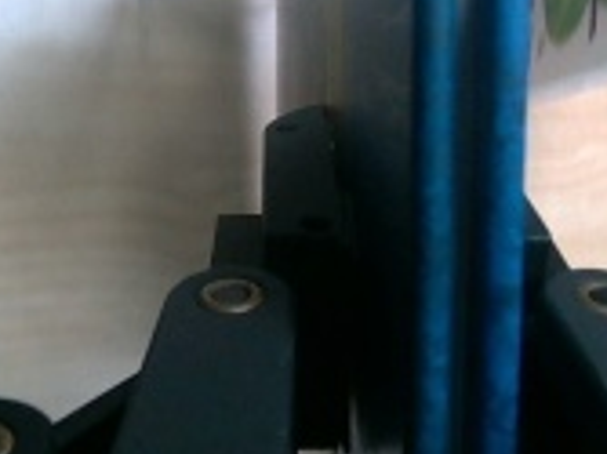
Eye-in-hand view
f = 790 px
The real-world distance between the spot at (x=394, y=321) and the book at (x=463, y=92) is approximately 22mm.
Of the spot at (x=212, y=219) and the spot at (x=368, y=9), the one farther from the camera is the spot at (x=212, y=219).
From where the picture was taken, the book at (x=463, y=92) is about 64mm away.
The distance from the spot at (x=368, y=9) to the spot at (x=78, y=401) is 287mm.
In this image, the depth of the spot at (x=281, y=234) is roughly 86mm.
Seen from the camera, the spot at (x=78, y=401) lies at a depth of 333mm.
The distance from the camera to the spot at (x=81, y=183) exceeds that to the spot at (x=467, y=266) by 259mm.
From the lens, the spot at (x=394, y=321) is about 73mm away.
